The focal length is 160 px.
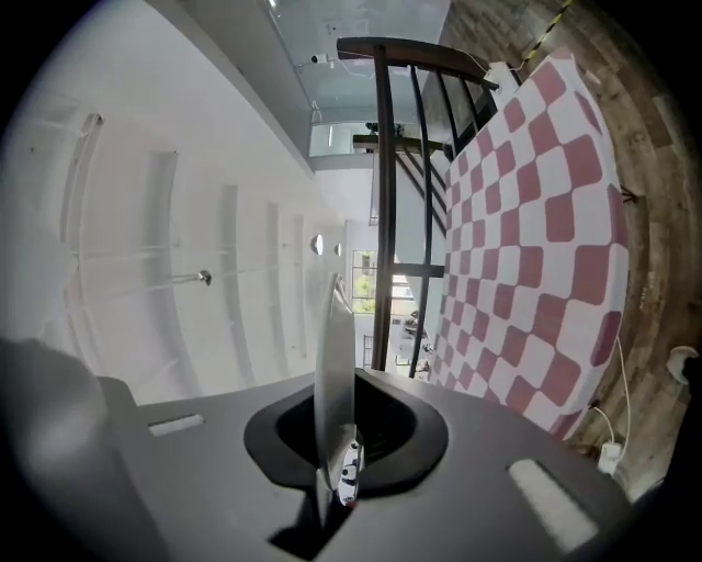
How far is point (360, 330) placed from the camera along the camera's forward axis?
6.279 meters

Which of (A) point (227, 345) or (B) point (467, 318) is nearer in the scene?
(B) point (467, 318)

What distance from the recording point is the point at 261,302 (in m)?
3.673

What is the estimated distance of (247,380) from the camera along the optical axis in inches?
124.87

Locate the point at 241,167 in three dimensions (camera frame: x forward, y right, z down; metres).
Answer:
(2.036, -1.748, -1.862)

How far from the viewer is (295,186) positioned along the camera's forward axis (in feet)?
9.967

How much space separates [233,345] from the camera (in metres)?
2.879

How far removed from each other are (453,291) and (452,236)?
21.6 centimetres

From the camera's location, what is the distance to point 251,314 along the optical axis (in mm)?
3339

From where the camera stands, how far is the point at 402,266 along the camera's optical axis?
74.7 centimetres

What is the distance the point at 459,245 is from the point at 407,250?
1.596 metres

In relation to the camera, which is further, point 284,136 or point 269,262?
point 269,262

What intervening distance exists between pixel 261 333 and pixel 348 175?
408.0 centimetres

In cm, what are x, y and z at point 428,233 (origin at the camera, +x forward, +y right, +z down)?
(73.6, 36.3, -24.5)

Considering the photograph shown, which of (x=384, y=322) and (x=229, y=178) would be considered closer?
(x=384, y=322)

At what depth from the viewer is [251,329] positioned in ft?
10.922

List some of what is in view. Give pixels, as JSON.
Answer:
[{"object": "cloth", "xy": [538, 253]}, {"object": "plate", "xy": [332, 368]}]

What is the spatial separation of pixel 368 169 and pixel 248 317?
154.84 inches
